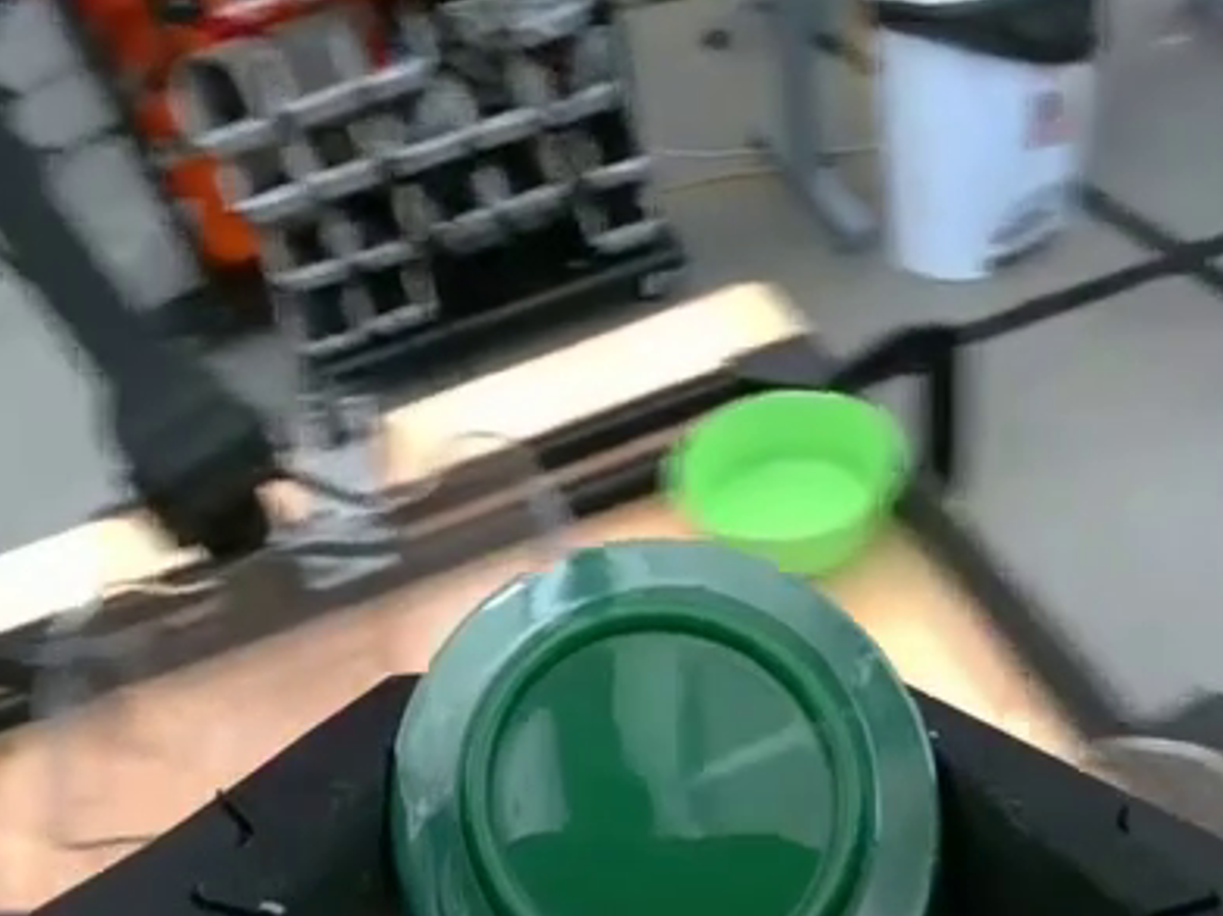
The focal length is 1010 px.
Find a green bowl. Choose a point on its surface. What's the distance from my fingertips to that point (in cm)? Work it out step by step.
Where the fingertips would meet: pixel (632, 714), depth ≈ 10.9 cm
Green bowl: pixel (789, 467), depth ≈ 59.7 cm
Forward = object depth - fingertip depth = 59.7 - 10.9 = 48.8 cm
Right of the fingertips ≈ 14.0 cm
Down from the fingertips ≈ -6.3 cm
Total distance = √(forward² + right² + down²) = √(48.8² + 14.0² + (-6.3)²) = 51.2 cm
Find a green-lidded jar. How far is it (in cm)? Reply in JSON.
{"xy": [664, 811], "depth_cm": 8.0}
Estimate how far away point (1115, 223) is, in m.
2.179
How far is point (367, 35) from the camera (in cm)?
199.1
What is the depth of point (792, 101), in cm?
247.6
